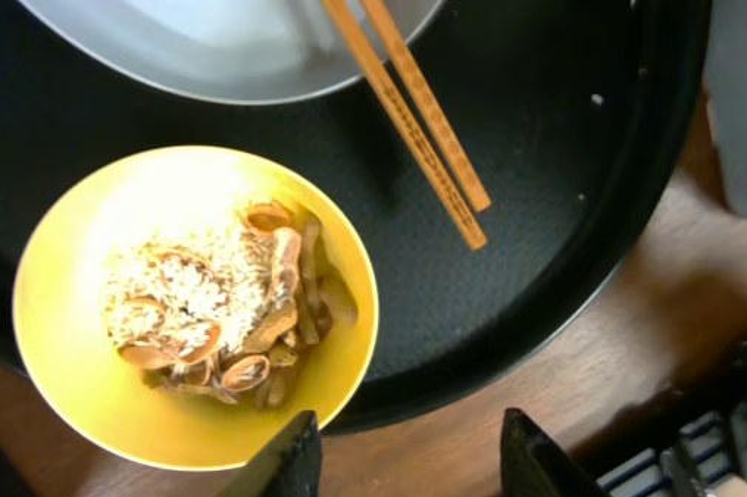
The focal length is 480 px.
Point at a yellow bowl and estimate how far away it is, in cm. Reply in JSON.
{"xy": [169, 431], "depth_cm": 18.5}
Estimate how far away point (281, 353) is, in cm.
20.4
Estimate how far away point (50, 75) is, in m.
0.181
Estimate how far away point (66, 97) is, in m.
0.184
